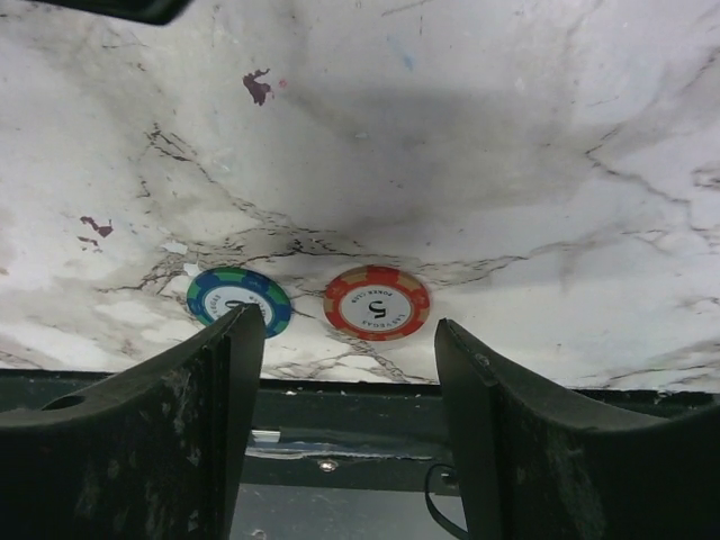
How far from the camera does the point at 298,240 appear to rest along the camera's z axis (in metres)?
0.147

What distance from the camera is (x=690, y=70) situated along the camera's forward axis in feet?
0.337

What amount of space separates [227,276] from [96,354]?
0.320 feet

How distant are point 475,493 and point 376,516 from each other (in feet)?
0.915

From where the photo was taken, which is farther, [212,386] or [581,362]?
[581,362]

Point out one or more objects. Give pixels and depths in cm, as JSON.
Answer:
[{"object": "marble table", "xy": [506, 169], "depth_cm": 12.4}, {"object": "blue-green chip", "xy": [239, 299], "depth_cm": 16.6}]

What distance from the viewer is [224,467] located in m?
0.111

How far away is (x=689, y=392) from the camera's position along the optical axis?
20.1cm

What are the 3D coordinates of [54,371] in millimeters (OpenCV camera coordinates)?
(-155, 50, 219)

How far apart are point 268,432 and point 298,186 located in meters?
0.176

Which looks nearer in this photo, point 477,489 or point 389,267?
point 477,489

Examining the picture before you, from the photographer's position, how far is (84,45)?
0.348 ft

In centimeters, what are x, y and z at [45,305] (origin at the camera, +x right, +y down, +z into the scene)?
(-13.2, 1.3, 18.0)

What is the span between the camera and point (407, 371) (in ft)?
0.658

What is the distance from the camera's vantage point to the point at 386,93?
0.111m

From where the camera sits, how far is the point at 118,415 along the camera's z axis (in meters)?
0.069

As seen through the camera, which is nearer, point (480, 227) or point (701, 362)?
point (480, 227)

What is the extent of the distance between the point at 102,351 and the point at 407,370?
142mm
